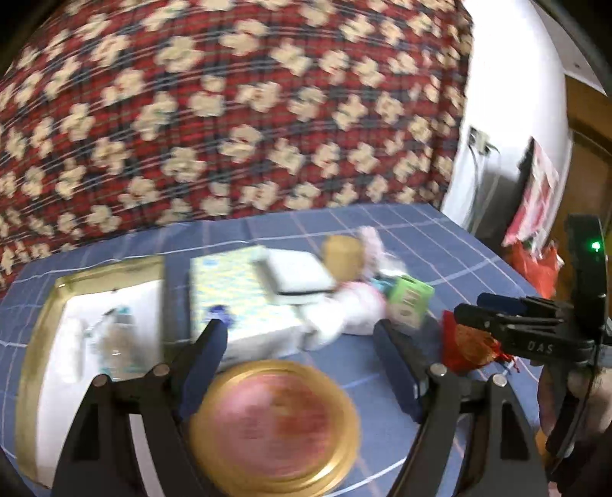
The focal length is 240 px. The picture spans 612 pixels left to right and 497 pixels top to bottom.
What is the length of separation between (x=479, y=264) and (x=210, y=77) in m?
0.60

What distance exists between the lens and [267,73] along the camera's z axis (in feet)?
0.99

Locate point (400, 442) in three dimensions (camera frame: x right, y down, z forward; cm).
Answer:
(8.7, 15.6, 14.2)

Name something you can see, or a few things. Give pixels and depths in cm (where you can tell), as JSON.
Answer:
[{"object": "clear plastic packet", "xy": [111, 344]}, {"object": "red-orange mesh bag", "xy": [471, 344]}, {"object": "round gold lid", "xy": [275, 428], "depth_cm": 11.7}, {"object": "yellow-blue tissue pack", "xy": [233, 298], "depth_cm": 20.5}, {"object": "white sponge", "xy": [298, 275], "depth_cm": 20.2}, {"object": "gold tin", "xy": [34, 340]}]

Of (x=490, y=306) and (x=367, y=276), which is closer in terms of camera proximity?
(x=490, y=306)

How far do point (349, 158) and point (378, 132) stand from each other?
3.77 inches

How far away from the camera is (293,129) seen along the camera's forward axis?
393 millimetres

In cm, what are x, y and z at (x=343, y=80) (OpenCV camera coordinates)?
(8.9, -36.2, 35.9)

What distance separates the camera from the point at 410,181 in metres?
0.57

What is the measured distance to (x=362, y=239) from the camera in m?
0.28

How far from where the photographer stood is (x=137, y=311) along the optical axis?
0.23m

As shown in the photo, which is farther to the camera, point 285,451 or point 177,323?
point 177,323

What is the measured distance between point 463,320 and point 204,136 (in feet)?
1.43

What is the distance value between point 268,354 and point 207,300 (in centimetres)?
7.4

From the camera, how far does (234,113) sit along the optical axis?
0.33 meters

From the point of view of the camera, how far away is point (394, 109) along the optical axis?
42.0 centimetres

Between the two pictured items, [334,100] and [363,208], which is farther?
[363,208]

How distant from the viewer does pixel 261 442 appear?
108 millimetres
